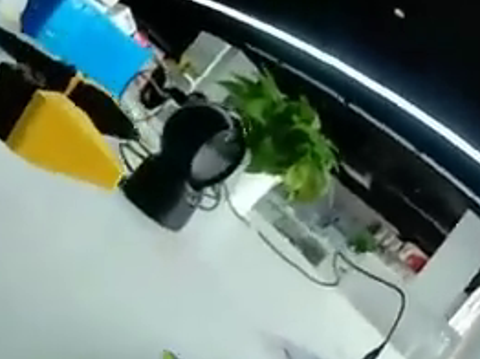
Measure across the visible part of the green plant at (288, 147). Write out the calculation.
Physical size ≈ 31.5 cm
Edge pixels: (266, 74), (304, 200)
Size in the image = √((304 - 266)² + (200 - 74)²) = 132 px
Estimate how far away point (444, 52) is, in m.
2.488
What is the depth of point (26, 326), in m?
0.150
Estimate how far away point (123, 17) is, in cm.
61.0
